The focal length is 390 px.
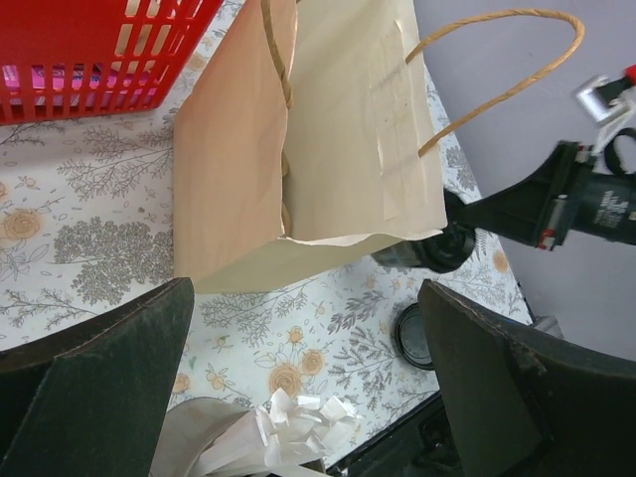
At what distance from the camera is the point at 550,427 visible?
0.231ft

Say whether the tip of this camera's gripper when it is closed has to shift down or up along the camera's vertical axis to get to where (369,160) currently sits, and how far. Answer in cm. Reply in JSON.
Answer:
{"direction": "up", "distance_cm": 8.4}

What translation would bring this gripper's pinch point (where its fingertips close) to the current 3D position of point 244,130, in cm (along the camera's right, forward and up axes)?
(-4.4, 12.1, 9.5)

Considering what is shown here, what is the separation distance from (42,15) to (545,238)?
0.433 meters

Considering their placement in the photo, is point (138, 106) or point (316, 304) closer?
point (138, 106)

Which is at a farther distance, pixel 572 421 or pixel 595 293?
pixel 595 293

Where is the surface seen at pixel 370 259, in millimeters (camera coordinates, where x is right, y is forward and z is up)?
(85, 552, -25)

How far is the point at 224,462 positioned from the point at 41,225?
0.290 meters

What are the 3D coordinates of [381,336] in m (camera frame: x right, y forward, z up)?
(0.096, 0.526, -0.127)

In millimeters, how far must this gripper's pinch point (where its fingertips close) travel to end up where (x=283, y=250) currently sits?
100

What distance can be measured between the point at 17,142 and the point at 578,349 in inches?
18.40

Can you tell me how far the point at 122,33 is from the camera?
30.4 centimetres

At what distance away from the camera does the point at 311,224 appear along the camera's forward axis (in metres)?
0.390

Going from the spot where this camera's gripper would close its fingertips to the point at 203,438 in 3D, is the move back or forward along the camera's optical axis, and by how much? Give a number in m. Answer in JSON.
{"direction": "forward", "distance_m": 0.105}

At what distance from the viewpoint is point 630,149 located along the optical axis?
1.866 feet

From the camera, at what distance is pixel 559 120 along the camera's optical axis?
63.1 centimetres

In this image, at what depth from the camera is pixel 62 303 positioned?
0.359 meters

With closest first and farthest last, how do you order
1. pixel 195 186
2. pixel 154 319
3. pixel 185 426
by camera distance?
pixel 154 319, pixel 185 426, pixel 195 186

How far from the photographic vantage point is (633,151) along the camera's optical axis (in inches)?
22.30

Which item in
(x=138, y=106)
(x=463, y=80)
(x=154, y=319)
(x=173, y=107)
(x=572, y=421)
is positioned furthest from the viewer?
(x=463, y=80)

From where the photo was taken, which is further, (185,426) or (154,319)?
(185,426)

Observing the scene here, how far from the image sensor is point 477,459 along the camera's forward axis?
101 millimetres

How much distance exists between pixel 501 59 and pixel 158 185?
0.617 metres

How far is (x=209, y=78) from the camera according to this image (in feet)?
1.155

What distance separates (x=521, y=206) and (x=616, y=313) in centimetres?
43.2

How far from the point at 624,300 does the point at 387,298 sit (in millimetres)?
411

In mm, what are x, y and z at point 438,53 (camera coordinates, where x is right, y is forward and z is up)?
(254, 765, 374)
